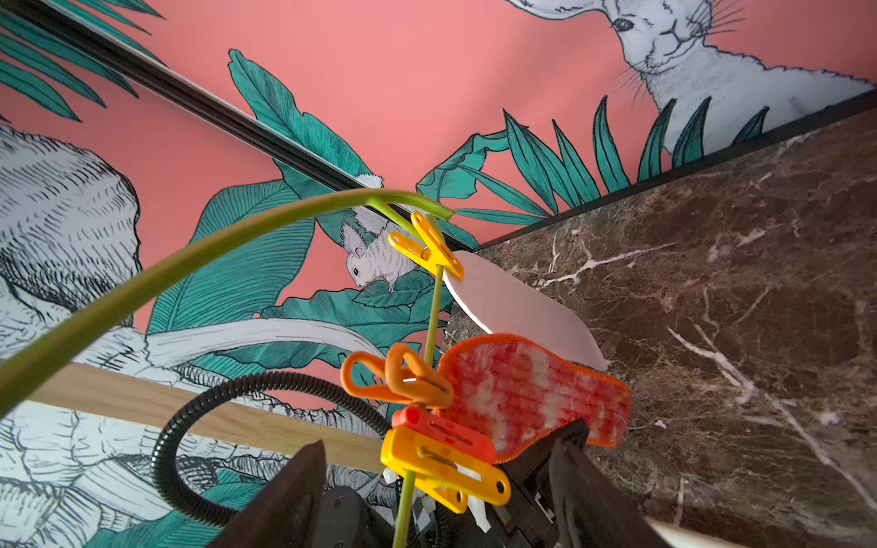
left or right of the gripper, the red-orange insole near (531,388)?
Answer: right
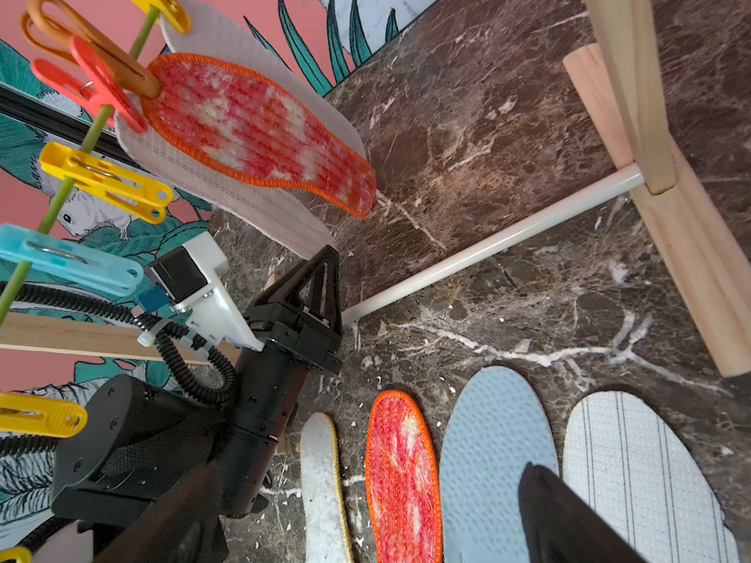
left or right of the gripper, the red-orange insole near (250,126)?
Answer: left
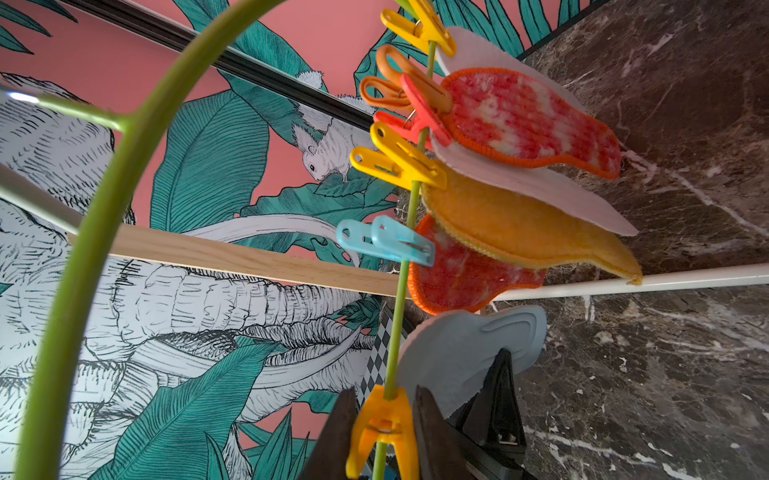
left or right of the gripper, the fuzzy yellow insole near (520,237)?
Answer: right
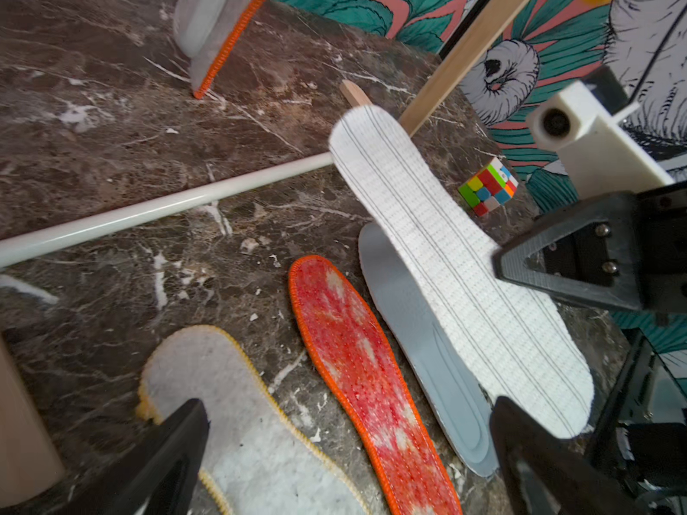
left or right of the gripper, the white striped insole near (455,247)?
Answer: right
